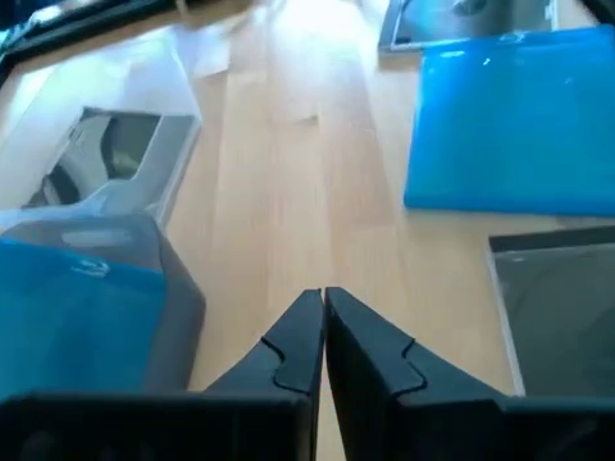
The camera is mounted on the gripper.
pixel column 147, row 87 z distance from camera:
46 centimetres
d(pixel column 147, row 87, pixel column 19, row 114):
19 centimetres
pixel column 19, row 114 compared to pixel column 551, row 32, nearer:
Pixel column 551, row 32
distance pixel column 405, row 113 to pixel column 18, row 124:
46 centimetres
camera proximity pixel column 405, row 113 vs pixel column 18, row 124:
Pixel column 405, row 113
